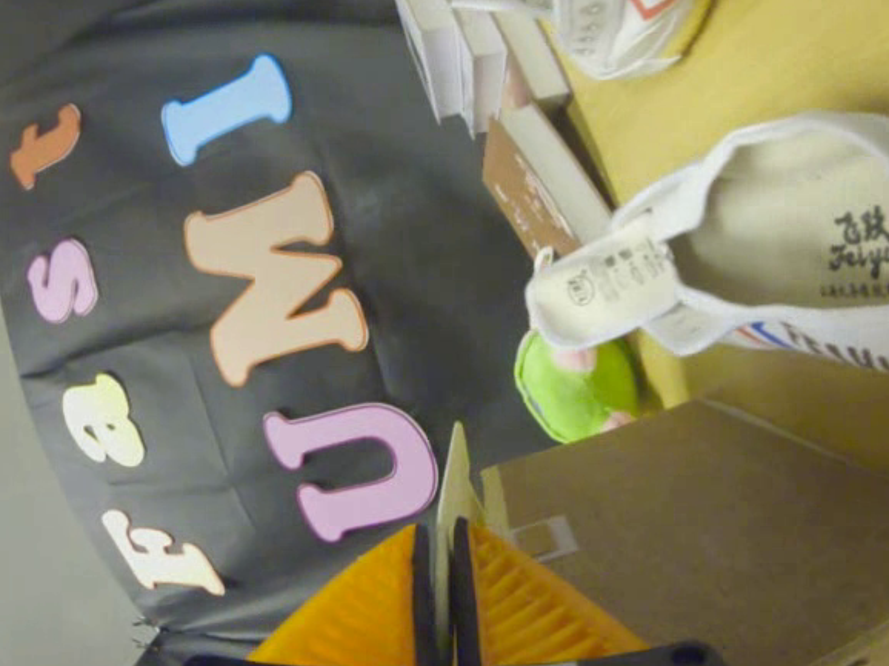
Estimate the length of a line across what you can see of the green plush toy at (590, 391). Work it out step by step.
Real size ≈ 12.2 cm
Endpoints: (515, 383), (638, 397)
Size in the image = sqrt((638 - 515)^2 + (397 - 383)^2) = 124 px
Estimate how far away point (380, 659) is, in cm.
7.5
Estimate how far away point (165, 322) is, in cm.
97.9
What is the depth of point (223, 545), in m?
1.048
